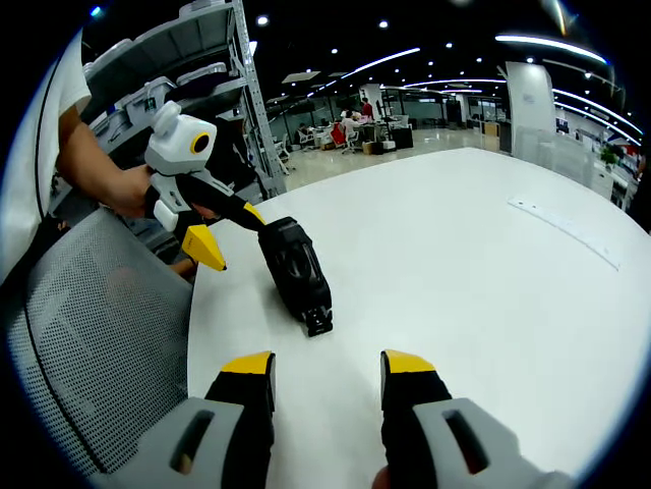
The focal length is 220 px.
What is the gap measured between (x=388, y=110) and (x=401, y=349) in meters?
6.12

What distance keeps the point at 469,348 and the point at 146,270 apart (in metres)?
0.38

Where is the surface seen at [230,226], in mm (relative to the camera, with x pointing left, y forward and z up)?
(233, 465, 59)

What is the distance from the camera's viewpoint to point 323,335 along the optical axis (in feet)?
0.62

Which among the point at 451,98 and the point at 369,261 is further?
the point at 451,98

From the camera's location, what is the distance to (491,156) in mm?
625

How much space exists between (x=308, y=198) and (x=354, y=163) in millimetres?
3663

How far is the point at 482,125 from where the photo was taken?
414.7cm

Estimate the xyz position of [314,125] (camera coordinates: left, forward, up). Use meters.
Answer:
(0.423, 5.374, 3.590)

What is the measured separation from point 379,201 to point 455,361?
0.33 meters

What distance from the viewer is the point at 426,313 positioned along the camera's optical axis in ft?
0.60

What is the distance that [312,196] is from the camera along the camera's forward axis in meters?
0.51

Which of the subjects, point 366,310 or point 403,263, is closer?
point 366,310

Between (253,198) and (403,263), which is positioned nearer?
(403,263)

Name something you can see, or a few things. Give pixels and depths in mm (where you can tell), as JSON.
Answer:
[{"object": "tape measure", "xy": [297, 268], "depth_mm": 186}, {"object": "grey mesh chair", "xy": [93, 345]}]

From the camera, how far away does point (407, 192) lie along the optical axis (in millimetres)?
423

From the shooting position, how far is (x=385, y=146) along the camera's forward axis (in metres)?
4.19

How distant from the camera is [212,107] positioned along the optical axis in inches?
33.33
